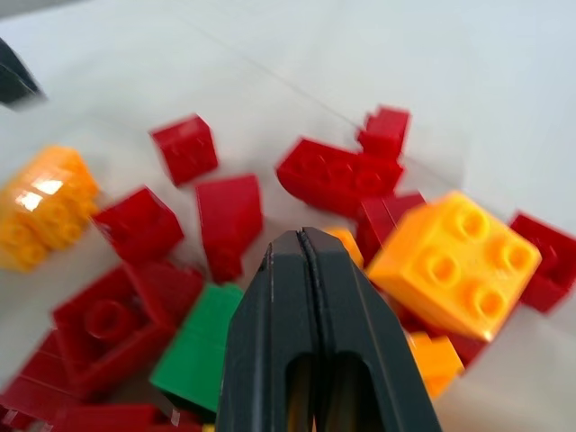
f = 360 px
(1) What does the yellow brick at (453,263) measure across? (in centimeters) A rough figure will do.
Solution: About 4 cm.
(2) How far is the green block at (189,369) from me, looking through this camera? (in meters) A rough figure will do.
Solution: Its depth is about 0.11 m.
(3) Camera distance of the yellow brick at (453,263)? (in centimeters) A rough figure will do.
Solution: Around 11 cm.
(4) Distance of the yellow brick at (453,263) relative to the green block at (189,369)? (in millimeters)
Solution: My estimate is 88 mm.
